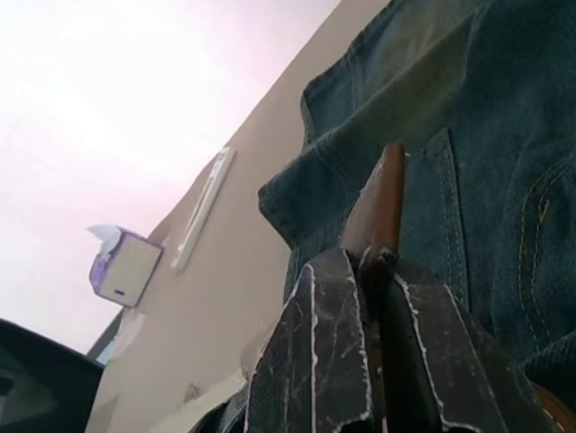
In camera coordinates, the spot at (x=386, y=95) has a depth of 37 centimeters.
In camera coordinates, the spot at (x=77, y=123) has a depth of 97 centimeters.
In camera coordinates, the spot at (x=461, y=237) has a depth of 25 centimeters.
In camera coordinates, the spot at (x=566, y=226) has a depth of 19 centimeters.
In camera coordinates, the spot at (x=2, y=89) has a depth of 95 centimeters.
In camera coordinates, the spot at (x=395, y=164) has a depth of 10 centimeters.
